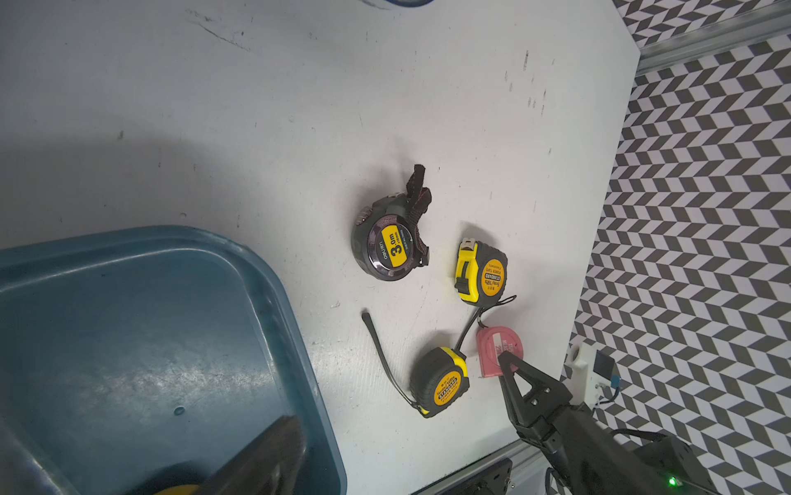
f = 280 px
**Figure out whether the round black tape measure at (389, 248) lies left or right of the hand.**
Left

**How deep is the storage box at (149, 342) relative to the fingertips, in the gripper's pointing direction? Round it. Write numbers in words.**
Eight centimetres

**gripper has to go left to reach the storage box at (149, 342)? Return a boolean.**
True

**Under 46 centimetres from my fingertips to the pink tape measure at (494, 347)? Return a boolean.**
True

